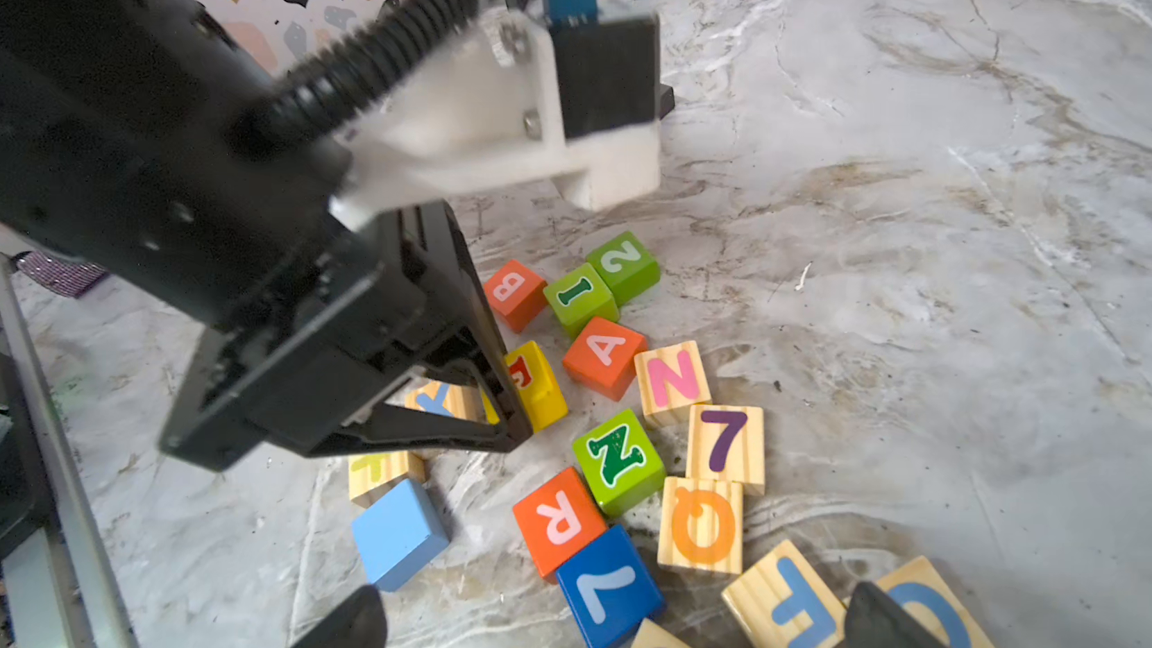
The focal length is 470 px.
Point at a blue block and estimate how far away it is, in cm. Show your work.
Pixel: (610, 590)
Edges: (572, 613), (646, 570)
Size in pixels = √((646 - 572)² + (613 - 570)²) = 86 px
Real size ≈ 2.9 cm
Distance from the camera = focal length × real size / size in pixels = 470 × 2.9 / 86 = 15.8 cm
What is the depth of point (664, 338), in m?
0.234
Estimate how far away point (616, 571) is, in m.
0.166
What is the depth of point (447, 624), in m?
0.183
